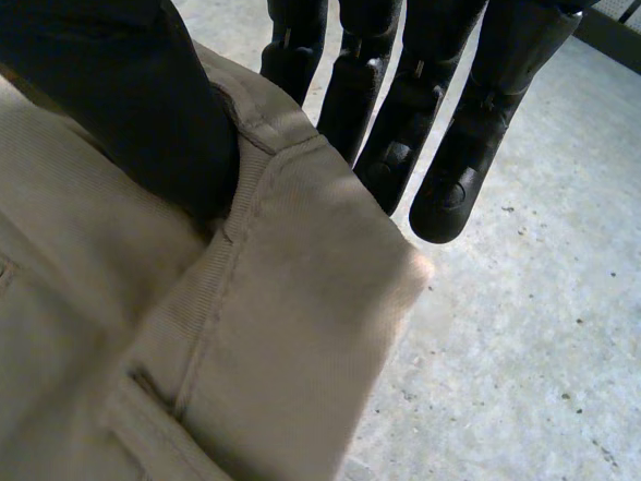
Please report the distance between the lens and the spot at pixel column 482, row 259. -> It's 0.695 m away.
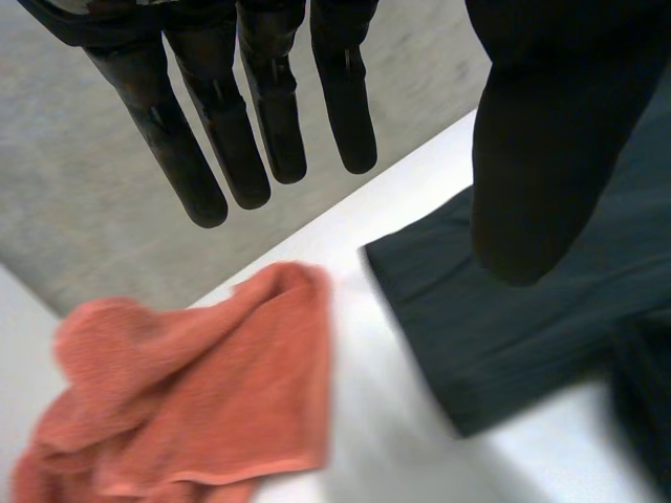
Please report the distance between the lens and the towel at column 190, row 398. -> It's 0.304 m away.
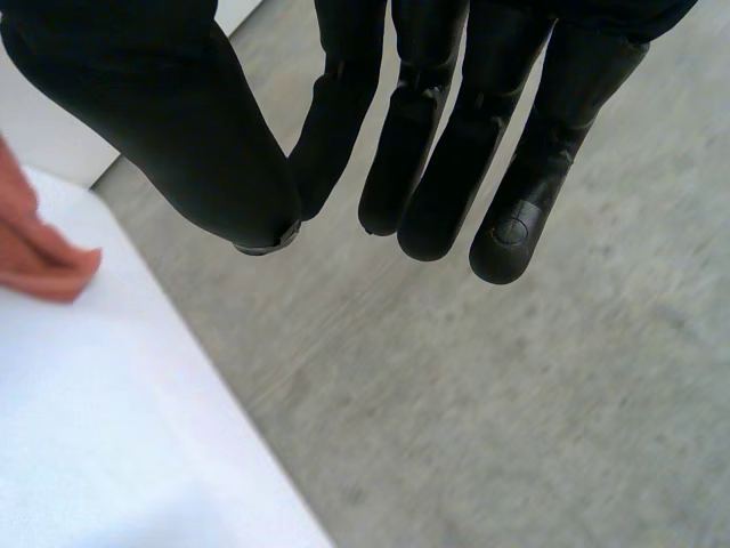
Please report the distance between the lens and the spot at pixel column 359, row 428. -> It's 0.679 m away.
